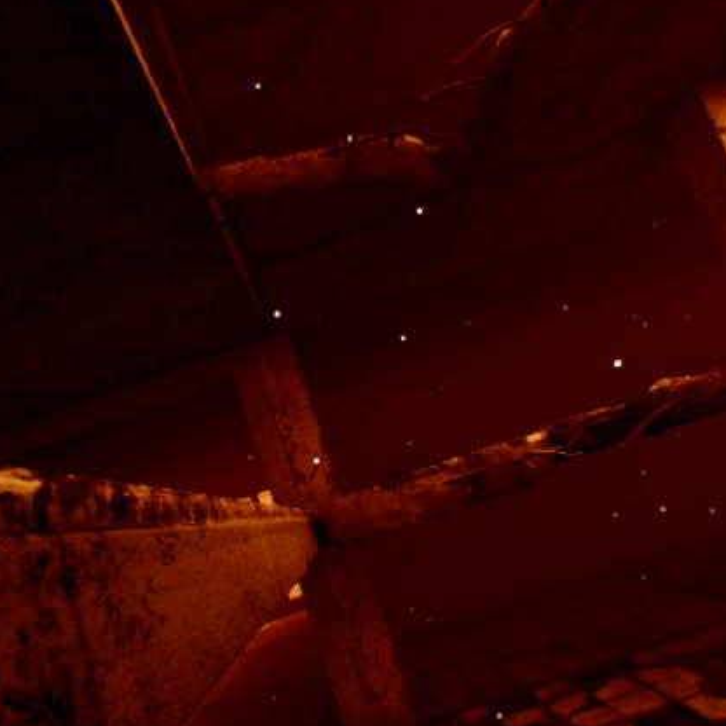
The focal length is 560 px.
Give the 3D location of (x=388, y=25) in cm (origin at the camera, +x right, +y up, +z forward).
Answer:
(28, 438, 799)

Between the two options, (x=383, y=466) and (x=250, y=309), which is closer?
(x=250, y=309)

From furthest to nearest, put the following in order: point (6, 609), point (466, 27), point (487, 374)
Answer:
point (487, 374), point (466, 27), point (6, 609)

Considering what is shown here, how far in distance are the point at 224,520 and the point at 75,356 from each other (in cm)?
593

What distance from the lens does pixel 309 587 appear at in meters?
7.26

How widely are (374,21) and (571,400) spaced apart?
8.84 m

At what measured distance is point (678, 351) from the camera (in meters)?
13.6

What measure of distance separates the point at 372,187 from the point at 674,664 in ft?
21.9

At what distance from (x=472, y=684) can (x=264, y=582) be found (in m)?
7.63

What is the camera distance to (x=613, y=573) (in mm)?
11678

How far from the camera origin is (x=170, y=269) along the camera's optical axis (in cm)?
547

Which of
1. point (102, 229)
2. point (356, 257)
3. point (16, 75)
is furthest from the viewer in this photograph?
point (356, 257)

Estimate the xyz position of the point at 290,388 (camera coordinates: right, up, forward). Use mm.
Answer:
(-1071, -404, 8017)

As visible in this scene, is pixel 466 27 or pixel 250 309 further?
pixel 466 27

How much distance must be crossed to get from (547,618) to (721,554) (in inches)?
140

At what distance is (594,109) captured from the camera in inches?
228

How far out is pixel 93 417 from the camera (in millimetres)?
7824

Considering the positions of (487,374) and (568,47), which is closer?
(568,47)

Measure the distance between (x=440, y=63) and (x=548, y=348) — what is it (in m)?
6.90

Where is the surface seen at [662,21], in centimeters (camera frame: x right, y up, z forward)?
(233, 264, 497)

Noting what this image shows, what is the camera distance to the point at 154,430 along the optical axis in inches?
418

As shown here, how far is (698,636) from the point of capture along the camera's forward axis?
724 centimetres

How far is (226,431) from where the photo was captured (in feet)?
42.0
